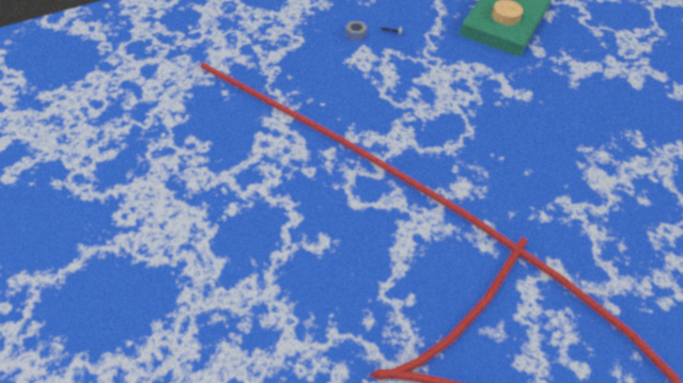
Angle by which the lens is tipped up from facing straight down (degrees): 38°
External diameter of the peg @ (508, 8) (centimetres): 2.4 cm
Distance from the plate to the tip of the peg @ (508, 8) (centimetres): 0.8 cm
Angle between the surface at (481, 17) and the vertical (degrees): 90°
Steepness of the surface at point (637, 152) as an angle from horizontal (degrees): 0°
